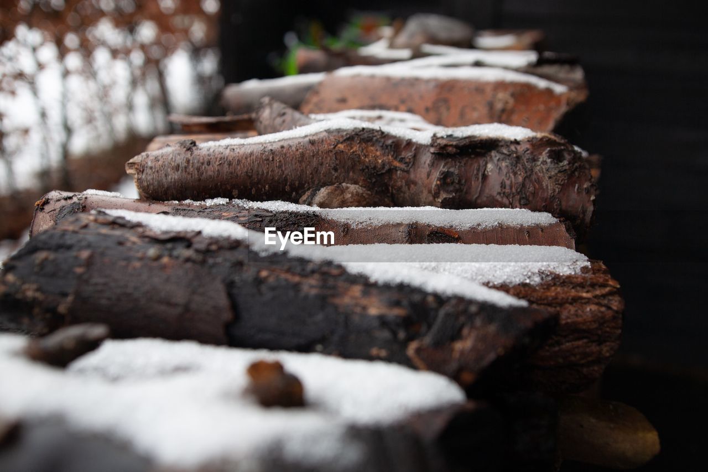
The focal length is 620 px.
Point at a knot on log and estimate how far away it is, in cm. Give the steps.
Pixel: (67, 343)
Opposite edges: (27, 356), (110, 330)
Size in pixels = √((110 − 27)² + (356 − 330)²) = 87 px
Real size ≈ 3.8 cm
Depth = focal length × real size / size in pixels = 620 × 3.8 / 87 = 27.1 cm
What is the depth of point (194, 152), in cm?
40.5
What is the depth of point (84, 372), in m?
0.269
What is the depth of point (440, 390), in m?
0.256
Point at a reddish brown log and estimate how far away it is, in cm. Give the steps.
Pixel: (298, 221)
Opposite edges: (35, 208), (574, 247)
Size in pixels = √((574 − 35)² + (247 − 208)²) = 540 px
Real size ≈ 31.9 cm
Depth = focal length × real size / size in pixels = 620 × 31.9 / 540 = 36.6 cm
